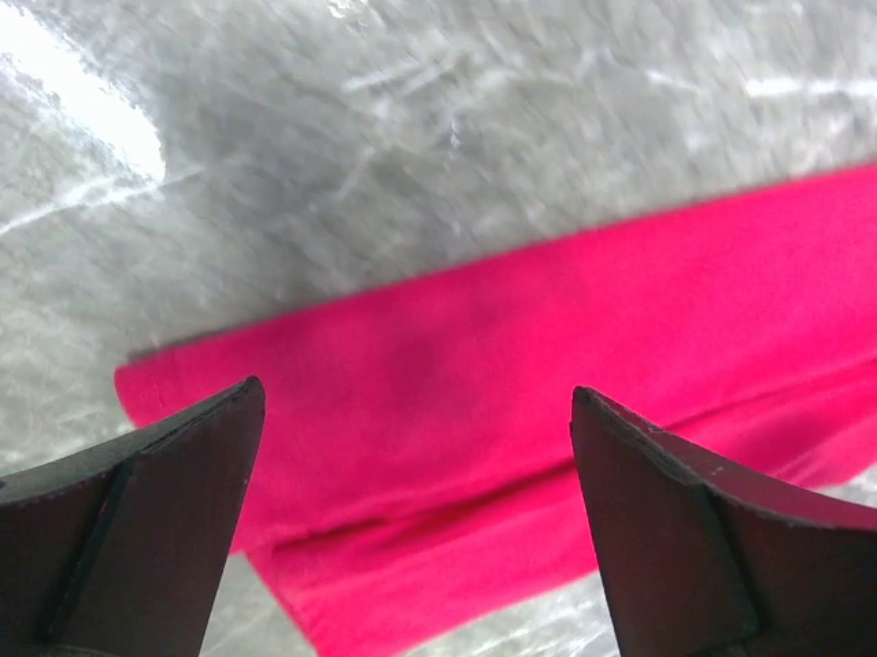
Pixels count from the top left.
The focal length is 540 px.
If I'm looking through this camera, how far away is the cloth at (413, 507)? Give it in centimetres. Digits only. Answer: 24.8
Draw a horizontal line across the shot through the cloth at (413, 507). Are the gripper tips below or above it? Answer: above
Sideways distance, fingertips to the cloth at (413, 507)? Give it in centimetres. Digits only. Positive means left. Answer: 0.5
